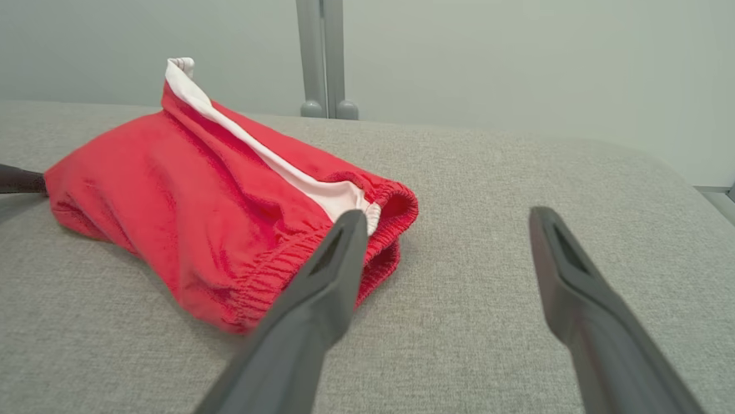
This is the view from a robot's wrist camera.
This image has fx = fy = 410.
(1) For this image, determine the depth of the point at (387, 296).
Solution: approximately 238 mm
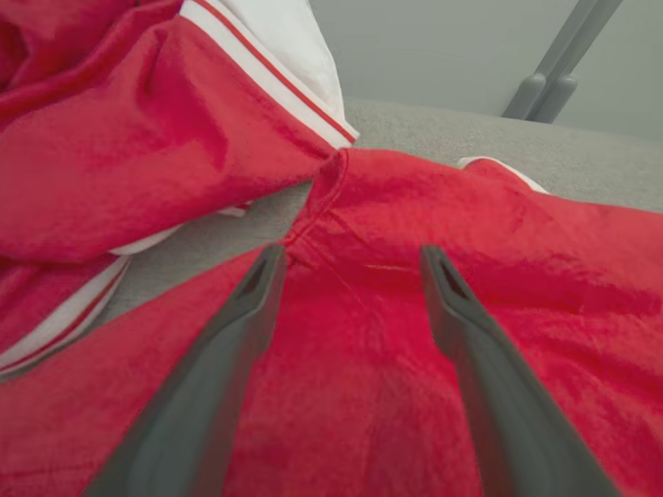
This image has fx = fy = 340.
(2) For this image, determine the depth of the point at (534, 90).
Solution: approximately 490 mm
